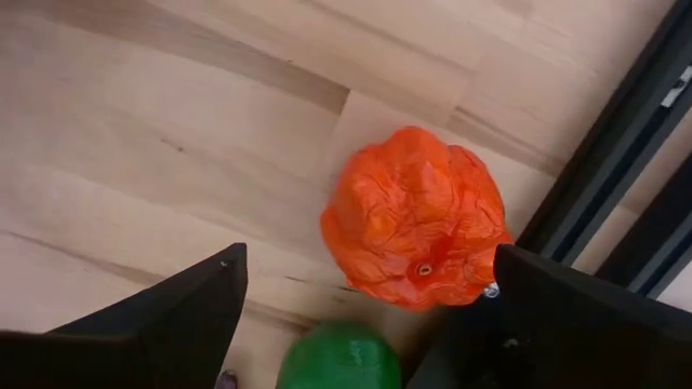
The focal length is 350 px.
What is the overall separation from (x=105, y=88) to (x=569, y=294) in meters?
0.203

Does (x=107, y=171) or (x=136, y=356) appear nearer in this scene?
(x=136, y=356)

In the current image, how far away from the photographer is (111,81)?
0.167 m

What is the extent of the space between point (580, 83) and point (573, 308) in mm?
146

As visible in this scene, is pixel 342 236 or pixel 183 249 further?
pixel 183 249

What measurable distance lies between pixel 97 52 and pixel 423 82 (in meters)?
0.155

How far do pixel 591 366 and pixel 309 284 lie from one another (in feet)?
0.523

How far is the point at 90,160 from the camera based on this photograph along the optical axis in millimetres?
181

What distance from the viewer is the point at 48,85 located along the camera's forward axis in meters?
0.167

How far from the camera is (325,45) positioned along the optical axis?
165 mm

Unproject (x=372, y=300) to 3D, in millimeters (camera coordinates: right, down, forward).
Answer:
(19, 65, 216)

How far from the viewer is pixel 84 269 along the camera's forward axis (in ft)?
0.669

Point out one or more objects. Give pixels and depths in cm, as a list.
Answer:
- orange fruit [416, 222]: 14.2 cm

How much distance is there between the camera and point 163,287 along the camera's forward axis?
0.073 m

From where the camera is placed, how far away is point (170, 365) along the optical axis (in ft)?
0.216

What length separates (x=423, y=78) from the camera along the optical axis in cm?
17.2

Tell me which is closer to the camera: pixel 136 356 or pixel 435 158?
pixel 136 356

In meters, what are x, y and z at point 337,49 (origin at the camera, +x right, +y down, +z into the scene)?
(-0.002, -0.070, 0.165)
